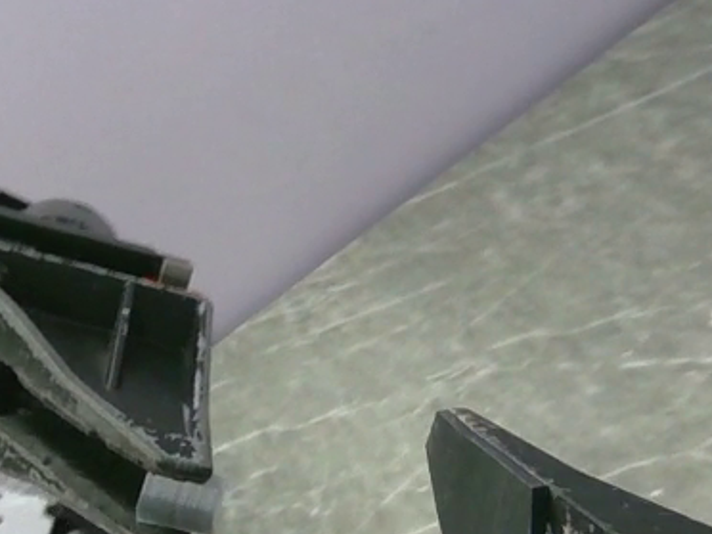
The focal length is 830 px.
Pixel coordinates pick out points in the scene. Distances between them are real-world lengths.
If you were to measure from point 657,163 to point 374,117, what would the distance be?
0.26 meters

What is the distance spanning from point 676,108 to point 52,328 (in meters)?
0.66

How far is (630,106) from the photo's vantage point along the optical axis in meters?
0.79

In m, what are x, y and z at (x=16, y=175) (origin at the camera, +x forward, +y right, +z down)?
(0.714, -0.305, -0.084)

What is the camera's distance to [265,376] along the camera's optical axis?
787 mm

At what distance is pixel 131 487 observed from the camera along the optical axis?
0.605ft

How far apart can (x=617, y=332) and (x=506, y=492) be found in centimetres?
54.8

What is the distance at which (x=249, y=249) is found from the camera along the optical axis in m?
0.84

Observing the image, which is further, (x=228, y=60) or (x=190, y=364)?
(x=228, y=60)

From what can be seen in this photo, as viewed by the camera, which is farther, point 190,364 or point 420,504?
point 420,504

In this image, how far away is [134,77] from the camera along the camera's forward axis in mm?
719

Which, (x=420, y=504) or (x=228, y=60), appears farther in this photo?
(x=228, y=60)

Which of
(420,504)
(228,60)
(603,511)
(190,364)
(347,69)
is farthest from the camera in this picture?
(347,69)

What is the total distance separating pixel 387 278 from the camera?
0.80m

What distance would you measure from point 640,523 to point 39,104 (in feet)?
2.29

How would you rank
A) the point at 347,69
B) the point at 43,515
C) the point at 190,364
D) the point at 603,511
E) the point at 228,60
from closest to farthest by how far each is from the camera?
the point at 603,511, the point at 190,364, the point at 43,515, the point at 228,60, the point at 347,69

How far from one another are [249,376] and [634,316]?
34.9 cm

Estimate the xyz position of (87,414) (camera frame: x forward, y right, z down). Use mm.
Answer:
(181, -61, 33)

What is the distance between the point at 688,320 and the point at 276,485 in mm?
336

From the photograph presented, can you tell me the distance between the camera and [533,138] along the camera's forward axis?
0.83m

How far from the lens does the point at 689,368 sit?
0.59m

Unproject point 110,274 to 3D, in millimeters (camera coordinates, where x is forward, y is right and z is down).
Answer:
(228, -70, 2)

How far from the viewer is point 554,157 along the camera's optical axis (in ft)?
2.61
